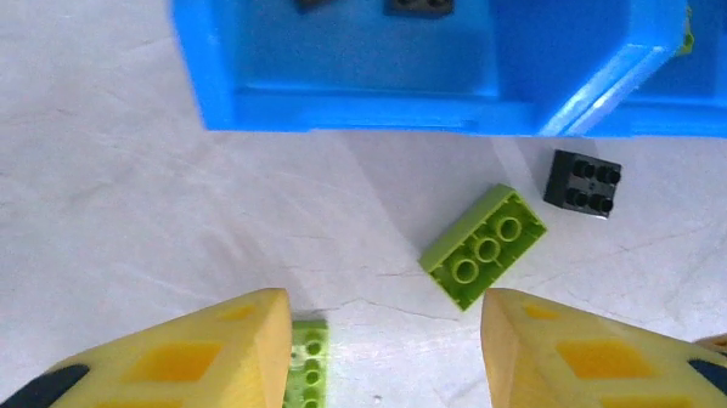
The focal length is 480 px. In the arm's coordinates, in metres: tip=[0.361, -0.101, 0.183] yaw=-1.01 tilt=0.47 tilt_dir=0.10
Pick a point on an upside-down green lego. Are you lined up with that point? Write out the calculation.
Upside-down green lego: at (485, 245)
Going straight down, the gripper lands at: (315, 191)
Offset right in the picture ≈ 0.089 m
Offset up in the picture ≈ -0.031 m
Picture right, in the arm's axes = (cos(yaw), sin(yaw)) = (cos(-1.01), sin(-1.01)) = (0.532, -0.847)
Picture up, in the arm's axes = (-sin(yaw), cos(yaw)) = (0.847, 0.532)
Move = offset right · picture right + offset up · picture up = 0.089 · (0.532, -0.847) + (-0.031) · (0.847, 0.532) = (0.021, -0.092) m
Goal = tip + move = (0.361, -0.101) + (0.021, -0.092) = (0.382, -0.193) m
Distance to move = √(0.021² + (-0.092)²) = 0.094 m
Lined up (within 0.02 m)? 0.094 ≥ 0.02, so no
